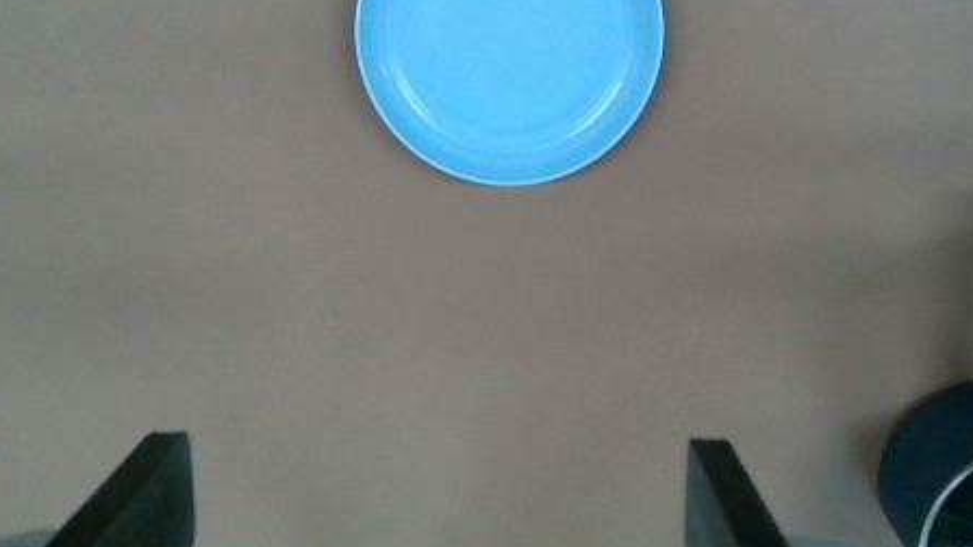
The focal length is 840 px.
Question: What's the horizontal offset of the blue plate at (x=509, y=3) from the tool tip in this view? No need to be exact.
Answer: right: 19 millimeters

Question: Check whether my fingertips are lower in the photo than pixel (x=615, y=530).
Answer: no

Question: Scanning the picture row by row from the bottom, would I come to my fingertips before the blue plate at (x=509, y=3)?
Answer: yes

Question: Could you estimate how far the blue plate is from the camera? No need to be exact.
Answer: 548 millimeters

